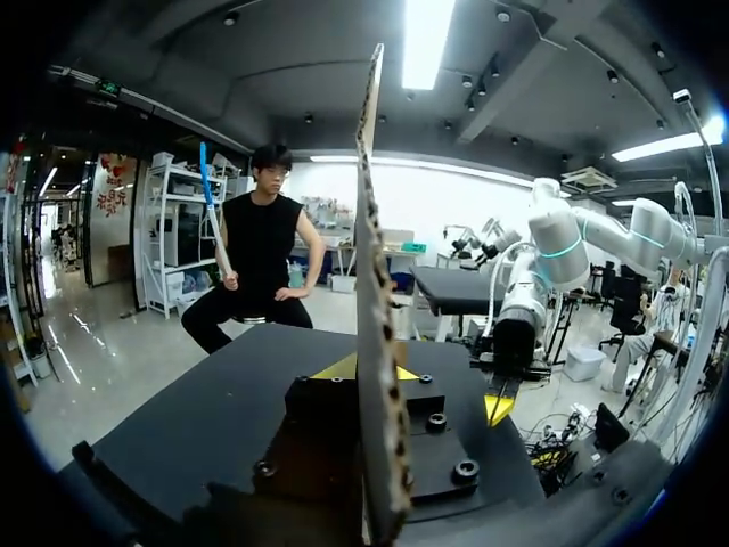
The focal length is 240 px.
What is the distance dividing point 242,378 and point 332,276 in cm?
383.9

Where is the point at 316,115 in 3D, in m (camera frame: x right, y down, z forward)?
(-1.012, -3.037, 4.060)

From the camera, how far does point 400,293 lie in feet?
14.590

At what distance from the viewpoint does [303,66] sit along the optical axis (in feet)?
7.823

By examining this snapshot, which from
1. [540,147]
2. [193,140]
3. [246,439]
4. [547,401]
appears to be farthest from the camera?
[540,147]

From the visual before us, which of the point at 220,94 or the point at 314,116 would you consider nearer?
the point at 220,94

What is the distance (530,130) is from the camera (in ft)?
10.579

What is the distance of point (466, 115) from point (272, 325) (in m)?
4.189

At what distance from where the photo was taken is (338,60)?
90.09 inches

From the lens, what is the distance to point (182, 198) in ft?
7.112

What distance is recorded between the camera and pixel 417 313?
7.399 feet

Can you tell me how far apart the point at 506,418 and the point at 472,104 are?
3959 millimetres

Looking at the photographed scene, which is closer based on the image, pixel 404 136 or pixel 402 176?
pixel 404 136

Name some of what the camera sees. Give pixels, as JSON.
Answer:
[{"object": "sheet", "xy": [370, 286]}]

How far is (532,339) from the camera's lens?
0.910 ft

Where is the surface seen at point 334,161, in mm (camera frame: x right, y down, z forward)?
(-713, -2340, 4919)

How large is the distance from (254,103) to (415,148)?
319.2 cm

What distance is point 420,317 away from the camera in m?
2.242
